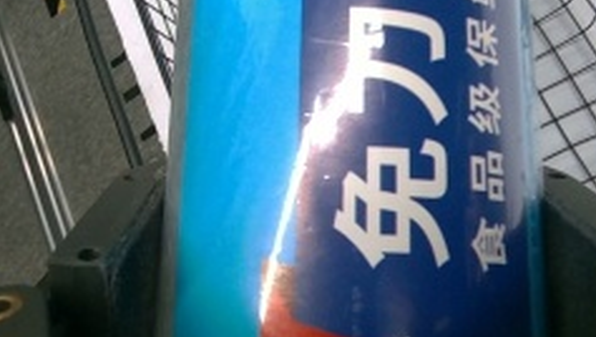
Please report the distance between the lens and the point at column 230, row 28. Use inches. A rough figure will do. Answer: 3
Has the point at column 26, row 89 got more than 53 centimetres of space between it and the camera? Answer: yes
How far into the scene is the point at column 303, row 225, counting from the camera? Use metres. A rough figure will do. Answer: 0.07
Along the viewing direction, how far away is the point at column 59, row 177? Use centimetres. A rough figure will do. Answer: 119
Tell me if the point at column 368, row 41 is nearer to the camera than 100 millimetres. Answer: yes
